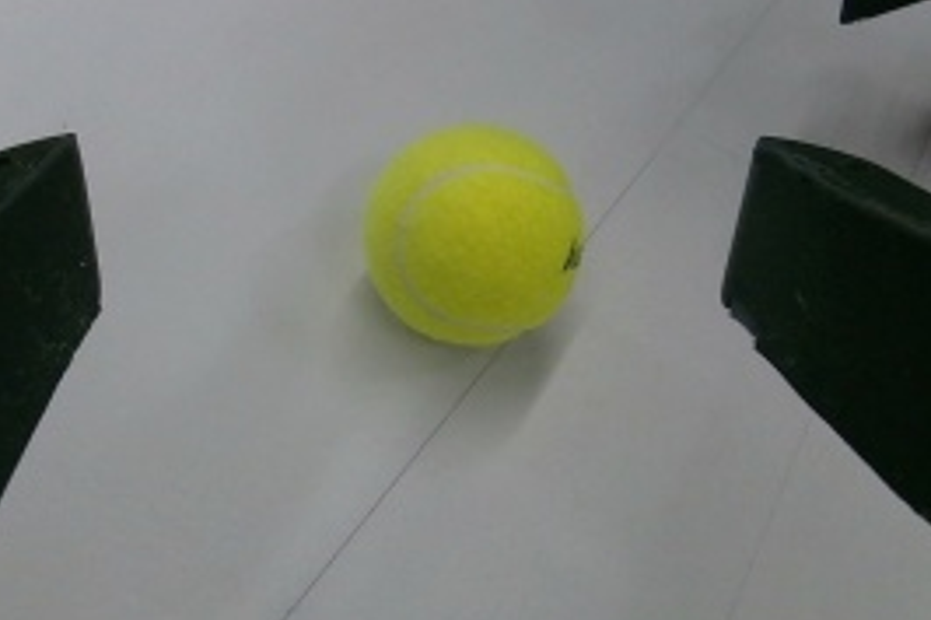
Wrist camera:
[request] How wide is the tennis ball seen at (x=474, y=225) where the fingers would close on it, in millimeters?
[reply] 61
